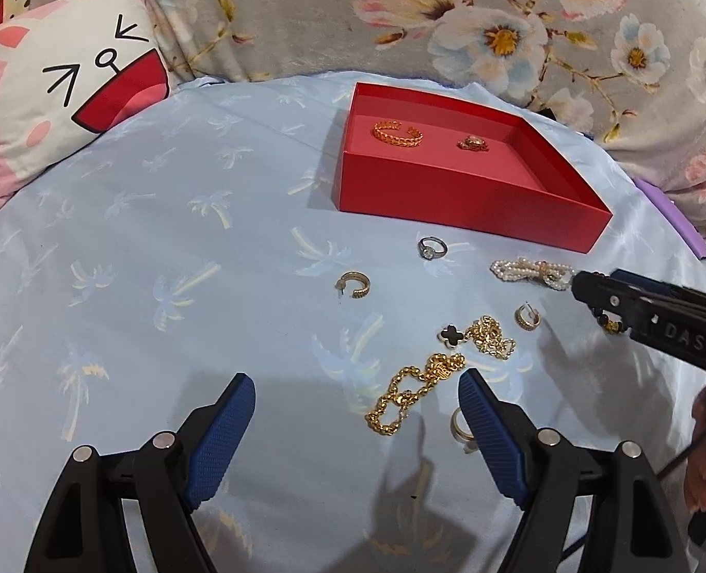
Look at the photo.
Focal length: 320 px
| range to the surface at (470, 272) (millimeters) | 205 |
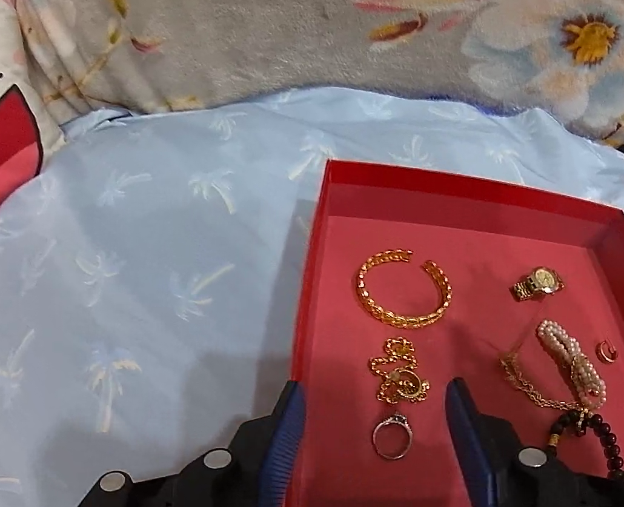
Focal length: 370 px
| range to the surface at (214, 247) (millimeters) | 248 |
